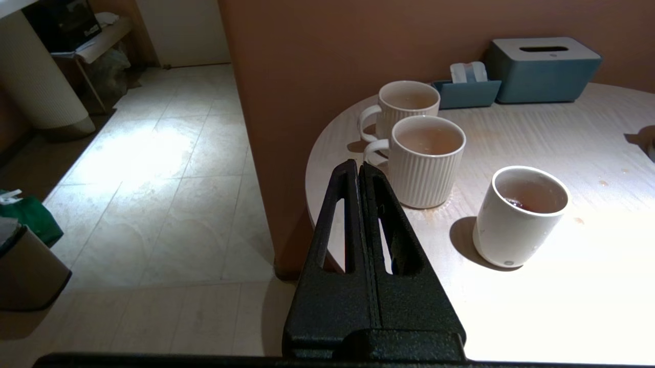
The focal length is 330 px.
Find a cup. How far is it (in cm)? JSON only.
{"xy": [519, 214], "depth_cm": 32.6}
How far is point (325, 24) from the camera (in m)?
0.65
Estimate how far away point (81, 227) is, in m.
1.41
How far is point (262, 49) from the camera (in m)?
0.68
